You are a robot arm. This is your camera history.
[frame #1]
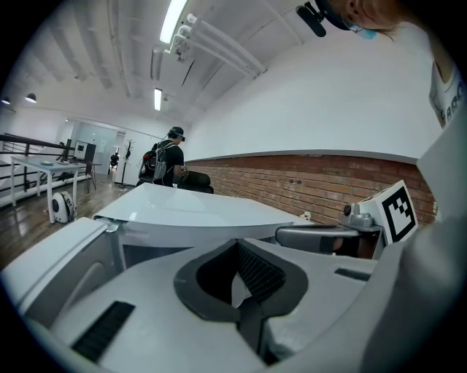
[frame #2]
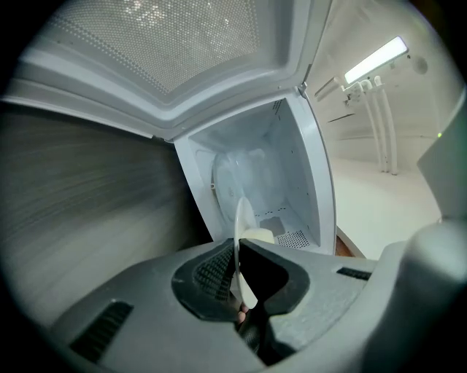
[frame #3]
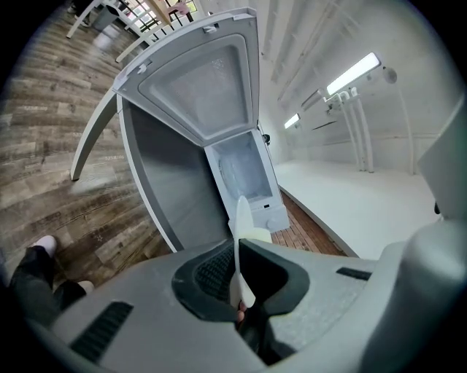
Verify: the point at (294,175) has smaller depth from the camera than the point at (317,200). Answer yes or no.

no

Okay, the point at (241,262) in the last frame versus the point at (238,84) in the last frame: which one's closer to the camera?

the point at (241,262) in the last frame

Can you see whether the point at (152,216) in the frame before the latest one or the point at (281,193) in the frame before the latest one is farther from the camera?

the point at (281,193) in the frame before the latest one

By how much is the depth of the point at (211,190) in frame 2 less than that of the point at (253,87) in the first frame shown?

1.11 m

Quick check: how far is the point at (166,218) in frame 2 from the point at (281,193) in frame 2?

0.40 m

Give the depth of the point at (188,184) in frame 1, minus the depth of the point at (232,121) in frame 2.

1.13 m

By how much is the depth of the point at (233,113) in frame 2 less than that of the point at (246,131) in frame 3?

0.25 m

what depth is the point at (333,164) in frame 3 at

2.04 m

